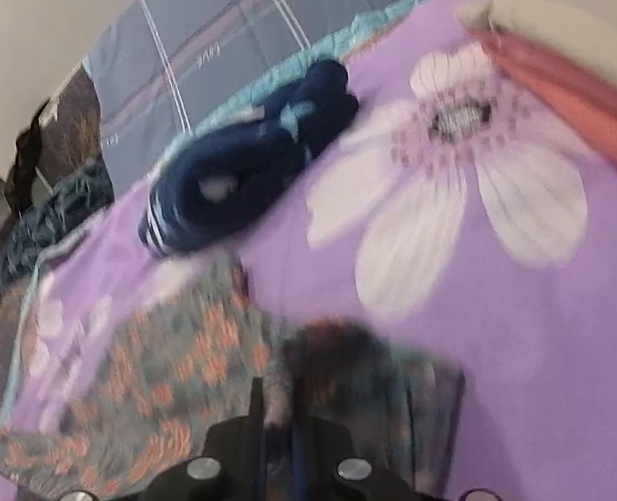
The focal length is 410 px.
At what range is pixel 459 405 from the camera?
5.48 inches

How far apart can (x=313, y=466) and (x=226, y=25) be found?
874mm

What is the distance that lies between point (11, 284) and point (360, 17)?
3.803 feet

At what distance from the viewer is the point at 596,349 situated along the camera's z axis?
0.383 feet

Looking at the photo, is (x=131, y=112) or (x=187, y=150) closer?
(x=187, y=150)

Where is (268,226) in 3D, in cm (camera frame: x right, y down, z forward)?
(-2.9, -1.8, 30.9)

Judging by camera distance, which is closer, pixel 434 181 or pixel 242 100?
pixel 434 181

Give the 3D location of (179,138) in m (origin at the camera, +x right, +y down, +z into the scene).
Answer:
(-0.269, -0.242, 0.827)

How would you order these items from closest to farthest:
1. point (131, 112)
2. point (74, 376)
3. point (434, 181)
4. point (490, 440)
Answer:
point (490, 440), point (434, 181), point (74, 376), point (131, 112)

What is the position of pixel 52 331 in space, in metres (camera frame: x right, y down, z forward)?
(-0.491, 0.149, 0.675)

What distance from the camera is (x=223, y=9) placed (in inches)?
29.86

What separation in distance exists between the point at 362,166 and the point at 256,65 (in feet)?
1.898

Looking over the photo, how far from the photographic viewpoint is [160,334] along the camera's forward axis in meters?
0.297

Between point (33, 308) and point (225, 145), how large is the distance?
2.196 ft

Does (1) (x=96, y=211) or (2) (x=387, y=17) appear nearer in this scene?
(2) (x=387, y=17)

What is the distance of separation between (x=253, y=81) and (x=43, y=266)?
58.7cm

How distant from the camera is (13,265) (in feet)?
3.300

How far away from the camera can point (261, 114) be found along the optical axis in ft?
1.262

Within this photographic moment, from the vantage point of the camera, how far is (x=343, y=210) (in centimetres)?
25.7

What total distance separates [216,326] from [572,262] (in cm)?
20.9

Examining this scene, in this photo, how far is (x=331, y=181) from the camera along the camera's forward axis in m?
0.288

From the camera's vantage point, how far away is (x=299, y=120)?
346mm

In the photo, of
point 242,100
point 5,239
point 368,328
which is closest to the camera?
point 368,328
